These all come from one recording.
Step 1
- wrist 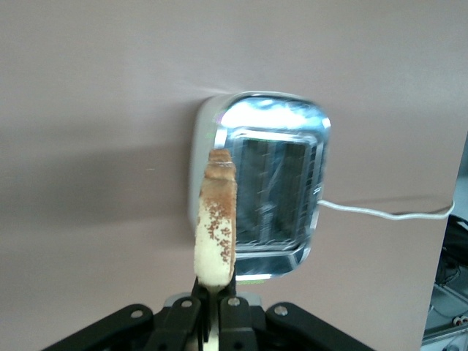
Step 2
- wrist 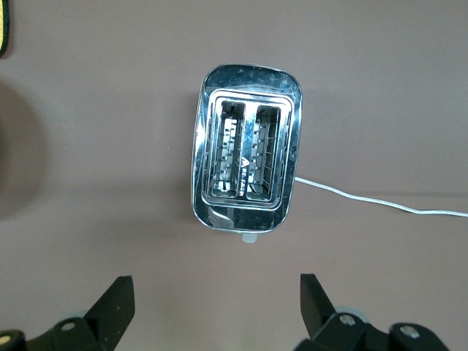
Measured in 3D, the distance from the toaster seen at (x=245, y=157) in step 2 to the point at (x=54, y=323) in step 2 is 0.582 m.
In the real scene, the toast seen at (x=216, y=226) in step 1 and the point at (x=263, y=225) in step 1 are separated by 0.270 m, point to point.
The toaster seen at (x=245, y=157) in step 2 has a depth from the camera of 0.414 m.
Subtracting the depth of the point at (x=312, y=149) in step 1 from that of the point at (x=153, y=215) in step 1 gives 0.142 m.
